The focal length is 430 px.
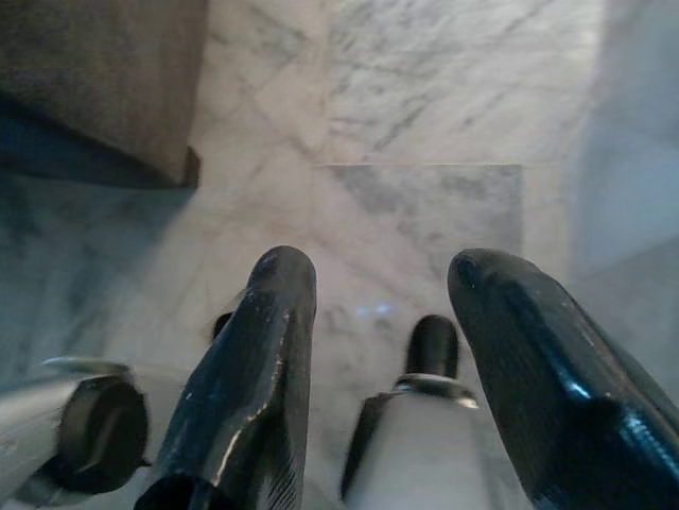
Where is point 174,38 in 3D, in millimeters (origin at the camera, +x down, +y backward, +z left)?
(-252, -504, 196)

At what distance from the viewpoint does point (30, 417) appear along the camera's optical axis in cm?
28.5

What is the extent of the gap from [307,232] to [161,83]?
0.290 meters

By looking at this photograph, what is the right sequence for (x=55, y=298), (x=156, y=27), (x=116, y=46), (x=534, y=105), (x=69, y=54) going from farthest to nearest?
(x=55, y=298) → (x=534, y=105) → (x=156, y=27) → (x=116, y=46) → (x=69, y=54)

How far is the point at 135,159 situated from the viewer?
46.3 cm

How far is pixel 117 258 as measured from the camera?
2.645 ft

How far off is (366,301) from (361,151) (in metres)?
0.231

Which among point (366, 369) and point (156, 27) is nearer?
point (156, 27)

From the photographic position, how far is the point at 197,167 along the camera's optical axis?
70.9cm

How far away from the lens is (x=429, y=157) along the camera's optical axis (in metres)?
0.649

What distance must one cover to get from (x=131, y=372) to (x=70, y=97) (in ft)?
0.781

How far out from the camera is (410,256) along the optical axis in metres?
0.649

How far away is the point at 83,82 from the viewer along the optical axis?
353 millimetres

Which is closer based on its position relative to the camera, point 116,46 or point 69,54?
point 69,54

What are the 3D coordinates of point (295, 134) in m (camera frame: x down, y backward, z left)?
(-0.187, -0.685, 0.072)

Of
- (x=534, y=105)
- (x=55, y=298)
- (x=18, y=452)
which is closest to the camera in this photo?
(x=18, y=452)

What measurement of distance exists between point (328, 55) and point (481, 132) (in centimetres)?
26.8

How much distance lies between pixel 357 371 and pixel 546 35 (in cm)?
57.2

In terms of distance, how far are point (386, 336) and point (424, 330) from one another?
0.194 ft

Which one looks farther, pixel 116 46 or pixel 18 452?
pixel 116 46

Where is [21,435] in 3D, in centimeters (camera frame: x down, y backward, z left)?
(11.8, -27.7, 20.5)

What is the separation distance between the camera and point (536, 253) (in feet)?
2.031

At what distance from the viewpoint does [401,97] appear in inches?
25.97
